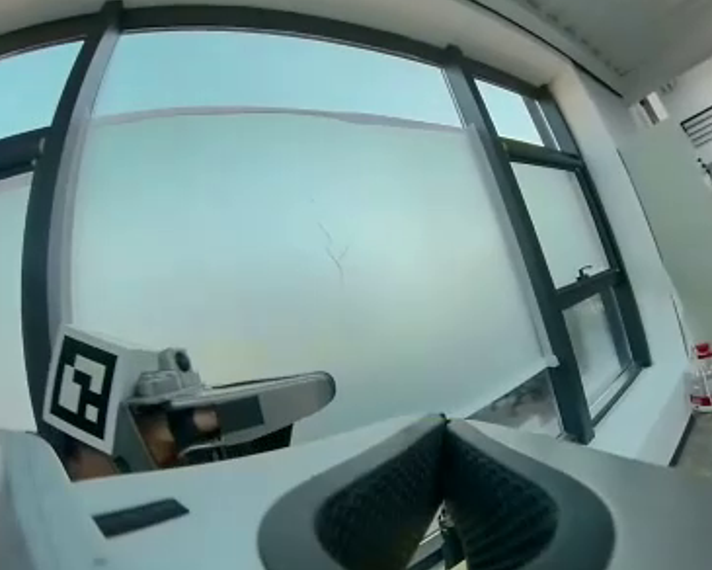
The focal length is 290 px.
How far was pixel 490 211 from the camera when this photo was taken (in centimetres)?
121.5

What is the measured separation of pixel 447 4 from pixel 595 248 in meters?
1.644

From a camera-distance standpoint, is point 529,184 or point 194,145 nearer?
point 194,145

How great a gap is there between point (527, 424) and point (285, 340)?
40.25 inches

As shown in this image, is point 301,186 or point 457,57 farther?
point 457,57

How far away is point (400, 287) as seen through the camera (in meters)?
0.999

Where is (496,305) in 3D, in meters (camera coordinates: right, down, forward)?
(0.559, 0.088, 1.094)

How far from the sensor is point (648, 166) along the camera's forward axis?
1.093 meters

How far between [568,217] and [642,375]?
1.097 m

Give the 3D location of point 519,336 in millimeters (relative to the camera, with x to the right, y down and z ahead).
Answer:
(672, 227, 1092)

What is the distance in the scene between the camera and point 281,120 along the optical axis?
3.380 ft

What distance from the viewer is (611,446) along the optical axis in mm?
825

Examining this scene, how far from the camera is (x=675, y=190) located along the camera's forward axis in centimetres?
96.5

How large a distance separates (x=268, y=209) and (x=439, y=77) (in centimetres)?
125.9

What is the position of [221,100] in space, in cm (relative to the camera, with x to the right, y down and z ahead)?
(-52.4, -64.9, 98.5)

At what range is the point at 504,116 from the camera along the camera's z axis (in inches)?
61.18

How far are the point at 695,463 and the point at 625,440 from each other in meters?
0.574

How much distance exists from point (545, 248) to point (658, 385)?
102.1cm

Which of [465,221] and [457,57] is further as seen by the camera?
[457,57]

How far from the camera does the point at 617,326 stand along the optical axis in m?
1.392

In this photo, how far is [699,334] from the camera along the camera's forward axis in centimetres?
92.2
